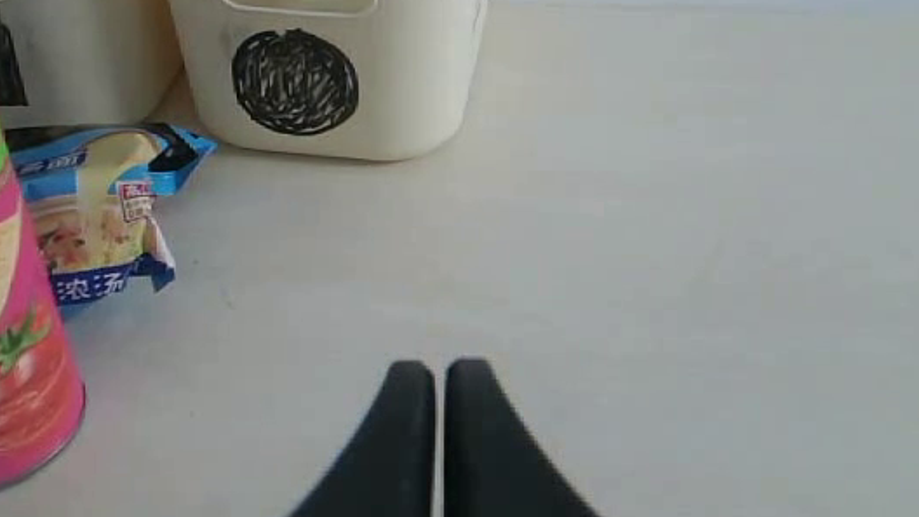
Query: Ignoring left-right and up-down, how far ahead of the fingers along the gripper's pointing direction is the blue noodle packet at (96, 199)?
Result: 0.229 m
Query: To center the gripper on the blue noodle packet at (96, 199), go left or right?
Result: Left
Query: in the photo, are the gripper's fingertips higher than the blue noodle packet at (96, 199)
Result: No
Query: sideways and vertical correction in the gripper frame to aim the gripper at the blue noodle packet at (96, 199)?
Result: 0.142 m left, 0.054 m down
